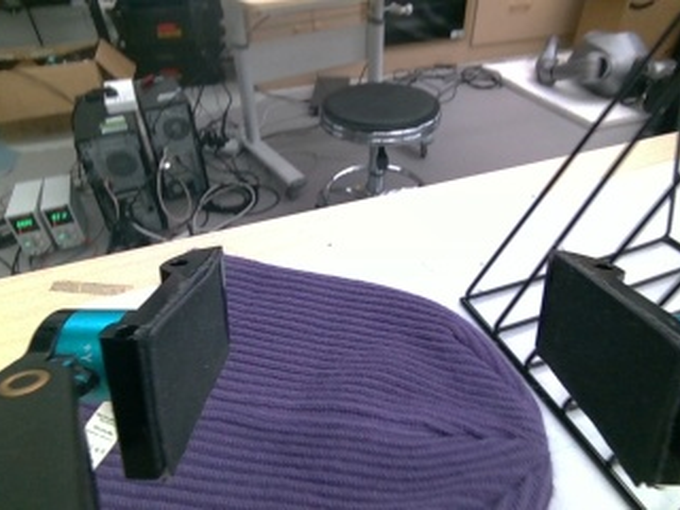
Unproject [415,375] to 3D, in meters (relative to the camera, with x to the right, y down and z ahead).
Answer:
(0.041, 0.065, 0.250)

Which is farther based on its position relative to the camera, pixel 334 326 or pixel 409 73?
pixel 409 73

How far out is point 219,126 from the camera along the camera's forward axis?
2041 mm

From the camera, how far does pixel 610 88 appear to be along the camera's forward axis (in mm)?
2204

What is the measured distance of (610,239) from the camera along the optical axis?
37.3 cm

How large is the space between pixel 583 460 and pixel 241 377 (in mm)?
183

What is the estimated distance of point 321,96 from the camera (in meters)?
2.35

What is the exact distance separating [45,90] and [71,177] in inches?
29.92

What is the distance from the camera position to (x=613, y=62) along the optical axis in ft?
7.07

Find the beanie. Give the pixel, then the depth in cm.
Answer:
(355, 392), 24.1 cm

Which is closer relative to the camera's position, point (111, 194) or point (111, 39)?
point (111, 194)

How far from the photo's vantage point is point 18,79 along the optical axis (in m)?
1.95

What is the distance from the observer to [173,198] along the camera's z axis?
5.372 ft

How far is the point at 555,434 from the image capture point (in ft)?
0.80

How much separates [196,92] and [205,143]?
74.1 centimetres

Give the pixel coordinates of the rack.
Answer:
[653,200]

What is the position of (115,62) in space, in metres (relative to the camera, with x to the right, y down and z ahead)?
(-1.090, -0.935, 2.224)

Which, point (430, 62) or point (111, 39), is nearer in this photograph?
point (111, 39)
